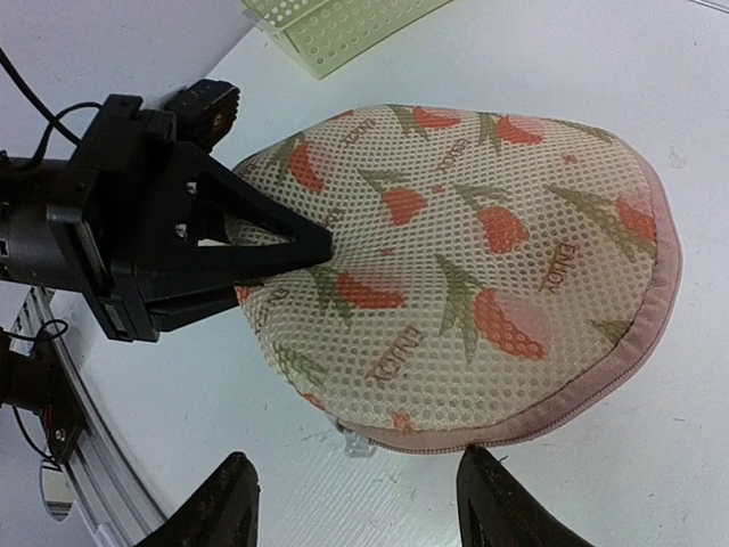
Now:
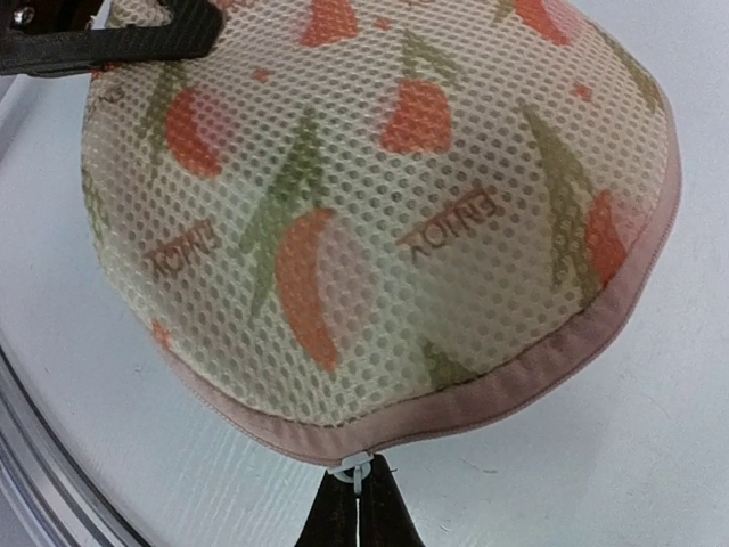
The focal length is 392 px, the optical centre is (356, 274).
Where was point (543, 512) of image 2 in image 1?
out of view
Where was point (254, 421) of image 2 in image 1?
moved
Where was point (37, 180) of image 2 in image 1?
hidden
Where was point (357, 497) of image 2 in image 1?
on the gripper
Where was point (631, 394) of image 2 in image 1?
out of view
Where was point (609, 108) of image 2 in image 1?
moved
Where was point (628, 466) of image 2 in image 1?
out of view
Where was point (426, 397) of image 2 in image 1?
moved
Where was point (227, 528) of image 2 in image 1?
out of view
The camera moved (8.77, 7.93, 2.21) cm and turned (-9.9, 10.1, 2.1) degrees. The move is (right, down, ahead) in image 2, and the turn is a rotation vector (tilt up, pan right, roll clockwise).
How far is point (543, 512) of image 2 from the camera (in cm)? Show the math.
In image 1: out of view, so can't triangulate
Depth ~ 13.2 cm
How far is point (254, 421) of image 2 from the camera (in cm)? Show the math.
In image 1: it moved, so can't triangulate
Depth ~ 8.0 cm
